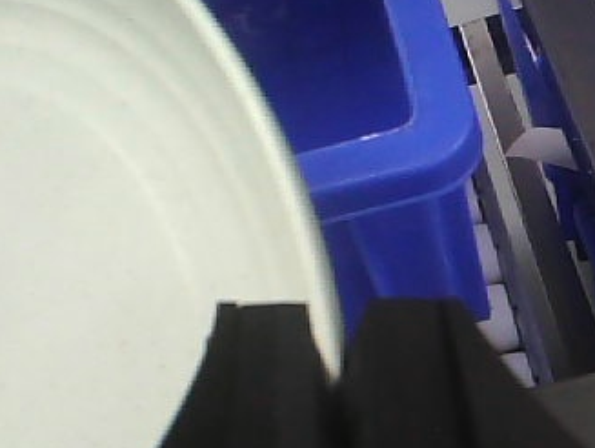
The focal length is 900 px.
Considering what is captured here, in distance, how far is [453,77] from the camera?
0.811 ft

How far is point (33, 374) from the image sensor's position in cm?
16.2

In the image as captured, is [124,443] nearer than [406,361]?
No

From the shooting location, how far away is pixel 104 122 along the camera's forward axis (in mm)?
152

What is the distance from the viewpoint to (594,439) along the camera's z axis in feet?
1.129

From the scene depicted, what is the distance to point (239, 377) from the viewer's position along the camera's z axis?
9.2cm

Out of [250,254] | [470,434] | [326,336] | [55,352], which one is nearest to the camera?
[470,434]

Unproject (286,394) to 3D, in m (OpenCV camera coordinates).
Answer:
(-0.001, 0.016, 0.089)

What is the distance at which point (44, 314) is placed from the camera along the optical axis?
0.160 m

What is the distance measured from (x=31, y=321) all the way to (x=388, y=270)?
141 millimetres

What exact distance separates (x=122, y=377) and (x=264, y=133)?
60 mm

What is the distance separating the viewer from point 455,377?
91 mm

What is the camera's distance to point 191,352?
148 millimetres

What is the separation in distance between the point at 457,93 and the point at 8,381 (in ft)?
0.452

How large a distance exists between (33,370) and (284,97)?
37.4 cm

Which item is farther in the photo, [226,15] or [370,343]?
[226,15]

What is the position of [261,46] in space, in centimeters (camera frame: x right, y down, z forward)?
(-2.3, -11.0, 54.9)

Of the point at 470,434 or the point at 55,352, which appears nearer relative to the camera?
the point at 470,434

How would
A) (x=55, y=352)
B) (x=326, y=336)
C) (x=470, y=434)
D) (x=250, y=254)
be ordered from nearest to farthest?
(x=470, y=434)
(x=326, y=336)
(x=250, y=254)
(x=55, y=352)

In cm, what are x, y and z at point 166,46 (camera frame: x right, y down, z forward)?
(-2.0, -2.7, 13.5)

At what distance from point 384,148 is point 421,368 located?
15.0cm

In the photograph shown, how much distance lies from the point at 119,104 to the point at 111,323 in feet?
0.120

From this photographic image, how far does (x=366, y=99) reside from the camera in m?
0.502
